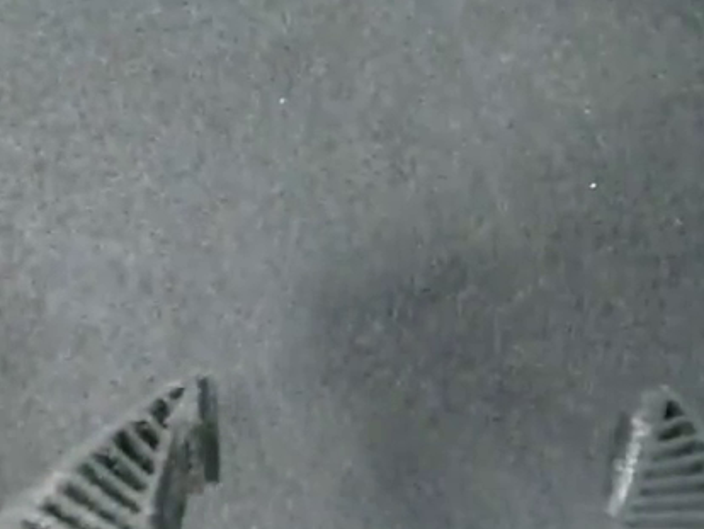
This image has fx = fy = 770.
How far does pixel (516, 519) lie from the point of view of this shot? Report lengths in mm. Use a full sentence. From the lens, pixel (516, 519) is about 149 millimeters away.
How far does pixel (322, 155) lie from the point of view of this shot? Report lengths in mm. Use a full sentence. From the lens, pixel (322, 155) is about 164 millimeters away.
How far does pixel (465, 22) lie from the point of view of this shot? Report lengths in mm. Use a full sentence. From the lens, pixel (465, 22) is about 167 millimeters away.
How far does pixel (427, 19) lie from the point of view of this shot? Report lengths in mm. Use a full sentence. From the lens, pixel (427, 19) is about 167 millimeters away.
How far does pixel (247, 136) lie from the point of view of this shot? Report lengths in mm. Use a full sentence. From the lens, pixel (247, 136) is about 165 millimeters away.
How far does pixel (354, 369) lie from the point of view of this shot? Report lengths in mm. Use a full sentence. From the lens, pixel (354, 369) is about 155 millimeters away.
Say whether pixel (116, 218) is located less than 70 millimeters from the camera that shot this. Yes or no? No
